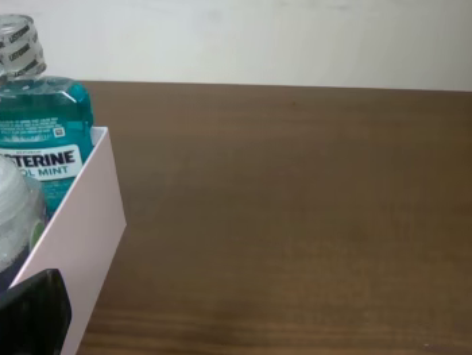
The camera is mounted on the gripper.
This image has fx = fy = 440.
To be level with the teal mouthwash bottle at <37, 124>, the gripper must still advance 0.183 m.
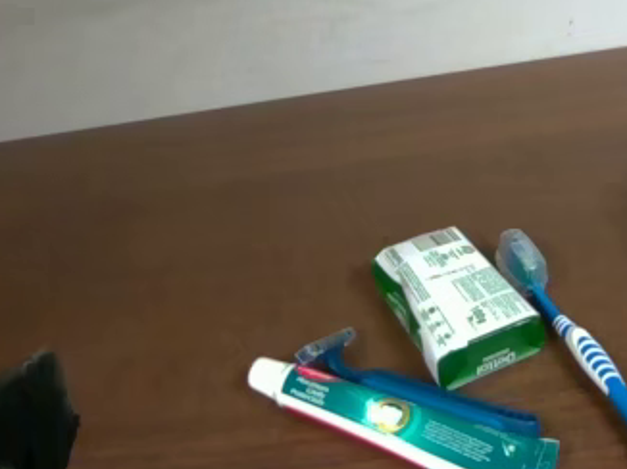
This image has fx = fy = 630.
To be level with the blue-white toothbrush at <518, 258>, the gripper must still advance 0.213 m.
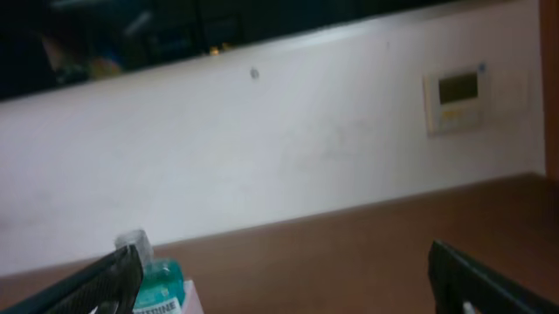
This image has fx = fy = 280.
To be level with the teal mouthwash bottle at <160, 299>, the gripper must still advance 0.144 m.
